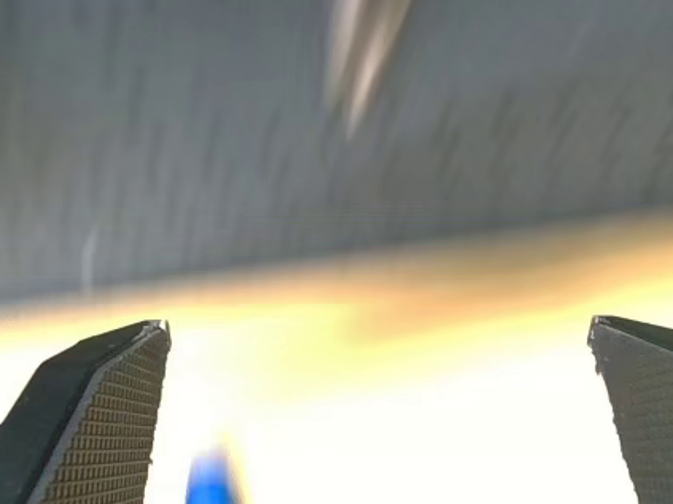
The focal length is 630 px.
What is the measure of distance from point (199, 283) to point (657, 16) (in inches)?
8.93

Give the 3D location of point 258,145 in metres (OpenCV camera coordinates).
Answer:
(-0.032, -0.044, 0.260)

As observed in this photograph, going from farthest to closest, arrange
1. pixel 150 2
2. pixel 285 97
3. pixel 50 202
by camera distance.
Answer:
pixel 50 202
pixel 285 97
pixel 150 2

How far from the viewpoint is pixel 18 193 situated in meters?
0.277

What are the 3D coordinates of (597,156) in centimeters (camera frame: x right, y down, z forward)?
(11.0, -4.0, 26.7)

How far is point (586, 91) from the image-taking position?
0.799 ft

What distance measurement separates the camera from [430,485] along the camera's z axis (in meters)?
0.234

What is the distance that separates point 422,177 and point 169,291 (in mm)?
138

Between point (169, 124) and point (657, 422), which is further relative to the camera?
point (169, 124)

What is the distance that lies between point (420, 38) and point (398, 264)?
0.370 ft

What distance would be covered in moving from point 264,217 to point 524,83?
4.92 inches

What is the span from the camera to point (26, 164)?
10.44 inches

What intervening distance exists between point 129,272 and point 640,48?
0.810 feet

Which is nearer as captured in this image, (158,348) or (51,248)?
(158,348)

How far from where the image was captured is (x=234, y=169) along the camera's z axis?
0.270 m

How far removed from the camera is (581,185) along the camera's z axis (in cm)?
27.9

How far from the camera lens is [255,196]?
0.922 feet

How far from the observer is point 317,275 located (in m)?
0.307

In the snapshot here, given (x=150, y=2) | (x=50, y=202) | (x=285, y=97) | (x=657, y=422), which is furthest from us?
(x=50, y=202)

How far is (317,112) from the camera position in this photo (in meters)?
0.249

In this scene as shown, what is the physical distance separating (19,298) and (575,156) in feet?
0.928

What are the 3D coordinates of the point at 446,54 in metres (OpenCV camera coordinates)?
(0.040, -0.072, 0.231)
